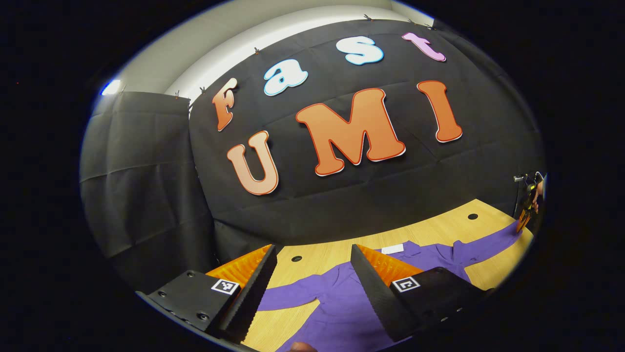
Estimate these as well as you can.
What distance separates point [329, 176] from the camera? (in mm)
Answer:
681 mm
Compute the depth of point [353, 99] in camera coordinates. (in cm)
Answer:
55.1 cm
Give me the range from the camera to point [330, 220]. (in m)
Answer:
0.765 m
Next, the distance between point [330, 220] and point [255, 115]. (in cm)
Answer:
74.3 cm
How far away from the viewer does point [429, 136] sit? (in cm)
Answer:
49.1 cm
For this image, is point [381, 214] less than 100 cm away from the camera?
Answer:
yep
